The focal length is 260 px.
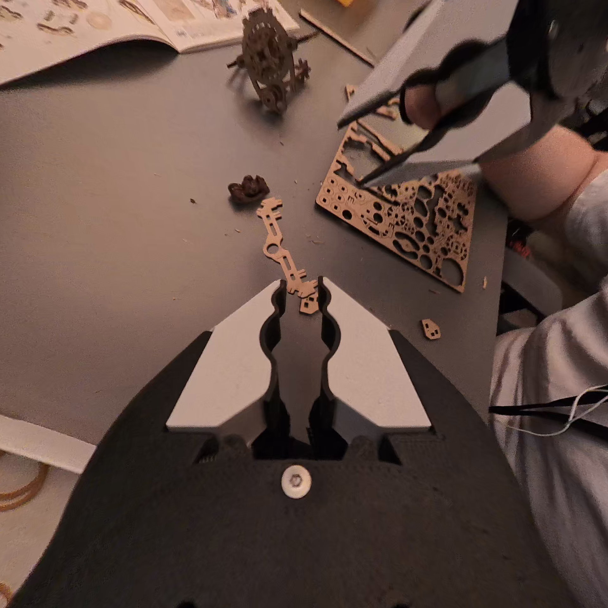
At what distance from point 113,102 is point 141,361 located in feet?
0.636

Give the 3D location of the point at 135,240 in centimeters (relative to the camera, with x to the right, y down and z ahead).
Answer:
(-11.4, -4.3, 17.1)

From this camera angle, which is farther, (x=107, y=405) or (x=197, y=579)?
(x=107, y=405)

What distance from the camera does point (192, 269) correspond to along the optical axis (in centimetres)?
18.0

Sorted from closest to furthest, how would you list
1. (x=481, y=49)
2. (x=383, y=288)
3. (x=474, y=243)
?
(x=481, y=49)
(x=383, y=288)
(x=474, y=243)

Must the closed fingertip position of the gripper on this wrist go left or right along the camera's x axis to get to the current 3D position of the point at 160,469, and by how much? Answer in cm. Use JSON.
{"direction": "left", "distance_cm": 3.1}

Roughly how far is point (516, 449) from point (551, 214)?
0.301 meters

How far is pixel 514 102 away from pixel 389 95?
77 millimetres

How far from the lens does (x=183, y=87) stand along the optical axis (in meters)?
0.216

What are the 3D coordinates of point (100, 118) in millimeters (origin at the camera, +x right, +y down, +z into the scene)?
(-147, -134, 184)

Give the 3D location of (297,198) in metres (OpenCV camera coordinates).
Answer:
(-0.006, -0.095, 0.228)

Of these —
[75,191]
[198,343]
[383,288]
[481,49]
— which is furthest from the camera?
[383,288]

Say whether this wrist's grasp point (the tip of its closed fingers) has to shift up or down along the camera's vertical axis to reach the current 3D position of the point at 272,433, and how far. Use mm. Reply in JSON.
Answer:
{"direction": "down", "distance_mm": 99}

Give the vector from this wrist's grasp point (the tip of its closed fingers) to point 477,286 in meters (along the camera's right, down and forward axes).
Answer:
(0.192, -0.005, 0.129)

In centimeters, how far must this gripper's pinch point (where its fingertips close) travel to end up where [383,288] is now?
11.2

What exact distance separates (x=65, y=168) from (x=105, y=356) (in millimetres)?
128

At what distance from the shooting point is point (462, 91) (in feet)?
0.549

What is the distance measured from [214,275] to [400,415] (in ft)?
0.513

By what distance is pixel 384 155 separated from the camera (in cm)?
27.8

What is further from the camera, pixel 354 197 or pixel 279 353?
pixel 354 197

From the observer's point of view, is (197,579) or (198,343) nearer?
(197,579)

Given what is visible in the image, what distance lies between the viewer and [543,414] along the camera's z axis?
265 millimetres

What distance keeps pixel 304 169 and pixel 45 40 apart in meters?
0.196

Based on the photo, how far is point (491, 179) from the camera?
0.325 meters

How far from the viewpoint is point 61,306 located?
0.148 meters

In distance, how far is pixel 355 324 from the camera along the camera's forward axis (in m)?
0.097

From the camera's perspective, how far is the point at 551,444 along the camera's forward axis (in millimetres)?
259
